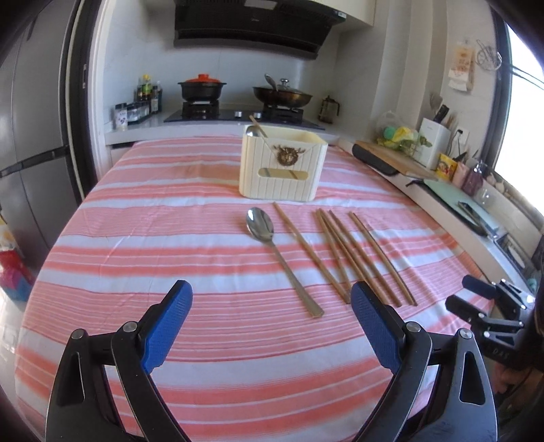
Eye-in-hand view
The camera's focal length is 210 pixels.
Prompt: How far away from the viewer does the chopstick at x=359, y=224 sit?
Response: 15.3 in

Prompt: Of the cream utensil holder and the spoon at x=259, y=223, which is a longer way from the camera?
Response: the cream utensil holder

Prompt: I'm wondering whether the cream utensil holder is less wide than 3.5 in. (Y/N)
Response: N

